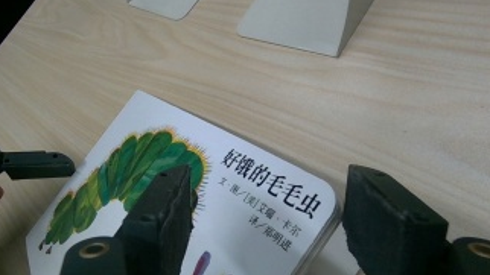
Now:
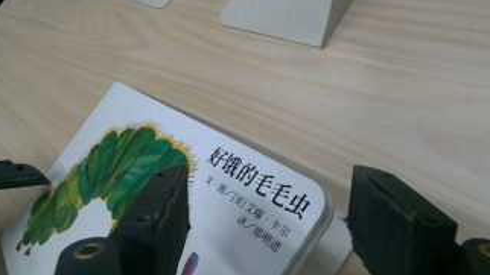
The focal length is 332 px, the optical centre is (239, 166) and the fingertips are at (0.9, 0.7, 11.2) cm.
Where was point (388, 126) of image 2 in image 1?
[403, 132]
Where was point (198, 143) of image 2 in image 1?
[213, 146]
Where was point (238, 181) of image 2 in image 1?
[251, 182]
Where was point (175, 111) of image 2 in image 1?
[192, 116]
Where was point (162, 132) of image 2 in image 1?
[178, 136]
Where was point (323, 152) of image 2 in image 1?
[340, 157]
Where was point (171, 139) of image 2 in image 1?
[186, 142]
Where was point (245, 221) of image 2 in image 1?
[257, 220]
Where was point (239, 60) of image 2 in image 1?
[256, 69]
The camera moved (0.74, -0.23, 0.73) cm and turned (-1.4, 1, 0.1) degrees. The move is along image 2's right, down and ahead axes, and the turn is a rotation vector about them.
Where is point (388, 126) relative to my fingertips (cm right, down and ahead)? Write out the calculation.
Same point in image 1: (403, 132)
Lens distortion: small
Corrected for the turn = (403, 132) rotated by (1.4, -1, -0.1) degrees = (396, 124)
Disparity in x = 396 − 388 = 8 px, too small to triangulate
Depth by eye ≈ 15.3 cm
Right of the camera = (x − centre x) × depth ÷ focal length = (388 − 239) × 15.3 ÷ 332 = 6.9 cm
Down from the camera = (y − centre y) × depth ÷ focal length = (126 − 166) × 15.3 ÷ 332 = -1.8 cm
From the fingertips = (right, down, depth) − fingertips = (6.9, -1.8, 15.3) − (0.9, 0.7, 11.2) = (6.0, -2.5, 4.1) cm
Between the fingers? no
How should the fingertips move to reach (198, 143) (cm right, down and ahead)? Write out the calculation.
Same point in image 1: (213, 146)
Lens distortion: small
Corrected for the turn = (213, 146) rotated by (1.4, -1, -0.1) degrees = (207, 138)
Disparity in x = 207 − 198 = 9 px, too small to triangulate
Depth by eye ≈ 17.6 cm
Right of the camera = (x − centre x) × depth ÷ focal length = (198 − 239) × 17.6 ÷ 332 = -2.2 cm
Down from the camera = (y − centre y) × depth ÷ focal length = (143 − 166) × 17.6 ÷ 332 = -1.2 cm
From the fingertips = (right, down, depth) − fingertips = (-2.2, -1.2, 17.6) − (0.9, 0.7, 11.2) = (-3.1, -1.9, 6.4) cm
Between the fingers? no
